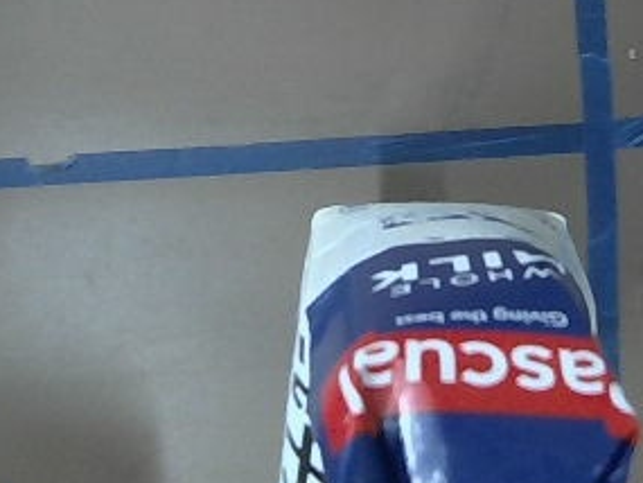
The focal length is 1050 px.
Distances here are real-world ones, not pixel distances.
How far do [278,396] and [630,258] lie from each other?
130 mm

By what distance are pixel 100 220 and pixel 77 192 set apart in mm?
12

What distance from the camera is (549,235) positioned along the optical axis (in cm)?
22.6

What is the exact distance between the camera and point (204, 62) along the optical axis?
0.347 m

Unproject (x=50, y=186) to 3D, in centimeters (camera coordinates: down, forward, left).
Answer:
(-1.9, 36.2, 9.1)

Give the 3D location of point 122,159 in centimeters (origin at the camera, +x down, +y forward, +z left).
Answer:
(-2.8, 35.7, 6.6)

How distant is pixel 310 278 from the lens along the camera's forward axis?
0.741 ft

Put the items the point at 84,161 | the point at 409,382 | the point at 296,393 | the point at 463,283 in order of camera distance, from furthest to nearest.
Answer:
the point at 84,161 → the point at 296,393 → the point at 463,283 → the point at 409,382

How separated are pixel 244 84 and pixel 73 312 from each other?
0.100m

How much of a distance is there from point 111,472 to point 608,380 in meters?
0.266

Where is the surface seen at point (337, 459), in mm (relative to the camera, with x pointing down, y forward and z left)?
(31, 151, -2)

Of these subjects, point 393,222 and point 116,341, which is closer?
point 393,222

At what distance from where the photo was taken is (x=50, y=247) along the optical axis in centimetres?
36.7

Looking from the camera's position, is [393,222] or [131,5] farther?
[131,5]

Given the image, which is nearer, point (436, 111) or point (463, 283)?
point (463, 283)

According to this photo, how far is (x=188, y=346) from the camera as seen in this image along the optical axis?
37.0 centimetres

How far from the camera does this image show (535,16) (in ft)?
1.089

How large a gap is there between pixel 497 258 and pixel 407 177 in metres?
0.167

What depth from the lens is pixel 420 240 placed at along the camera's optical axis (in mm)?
198

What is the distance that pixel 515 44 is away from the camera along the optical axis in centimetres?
33.5

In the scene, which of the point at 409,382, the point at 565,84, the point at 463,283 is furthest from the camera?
the point at 565,84

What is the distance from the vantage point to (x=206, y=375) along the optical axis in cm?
37.2

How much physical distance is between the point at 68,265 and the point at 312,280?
171mm
